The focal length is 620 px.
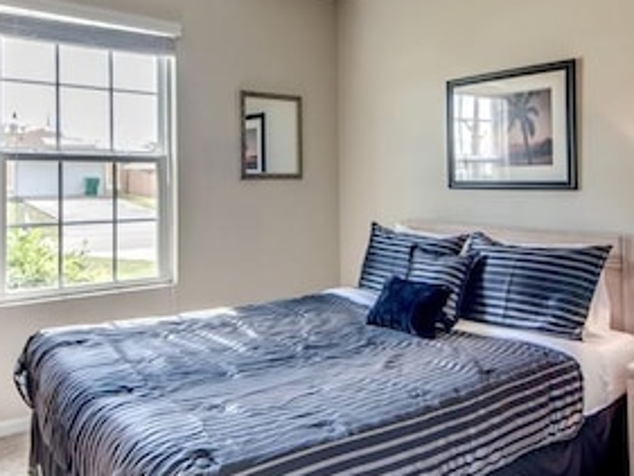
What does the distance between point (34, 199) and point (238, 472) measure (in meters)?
2.49

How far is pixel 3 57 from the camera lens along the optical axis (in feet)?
10.9

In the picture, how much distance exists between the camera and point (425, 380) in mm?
2024

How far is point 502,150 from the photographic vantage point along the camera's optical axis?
336cm

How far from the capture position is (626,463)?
2541 mm

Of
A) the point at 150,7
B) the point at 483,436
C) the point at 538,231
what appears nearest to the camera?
the point at 483,436

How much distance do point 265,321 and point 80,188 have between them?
1.42 meters

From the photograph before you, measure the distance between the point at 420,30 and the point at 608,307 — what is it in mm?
2075

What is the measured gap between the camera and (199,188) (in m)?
3.93

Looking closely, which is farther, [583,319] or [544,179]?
[544,179]

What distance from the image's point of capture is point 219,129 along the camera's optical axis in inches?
157

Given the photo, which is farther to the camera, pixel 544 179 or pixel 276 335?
pixel 544 179

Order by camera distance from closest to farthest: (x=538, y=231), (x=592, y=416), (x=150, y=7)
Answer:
(x=592, y=416) < (x=538, y=231) < (x=150, y=7)

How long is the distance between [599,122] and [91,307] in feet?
9.45

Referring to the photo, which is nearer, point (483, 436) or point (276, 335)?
point (483, 436)

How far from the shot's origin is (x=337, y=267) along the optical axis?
15.2ft

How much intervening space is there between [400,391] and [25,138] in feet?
8.24

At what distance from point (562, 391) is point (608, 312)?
2.30ft

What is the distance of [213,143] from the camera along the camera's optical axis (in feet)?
13.0

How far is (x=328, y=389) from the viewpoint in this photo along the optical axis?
6.45 ft

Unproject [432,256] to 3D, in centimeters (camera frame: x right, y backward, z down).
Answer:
(58, -301, 9)

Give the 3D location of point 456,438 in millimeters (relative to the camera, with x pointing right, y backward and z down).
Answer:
(432, -1864, 610)

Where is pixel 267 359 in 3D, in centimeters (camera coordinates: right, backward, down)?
(-17, -232, 45)
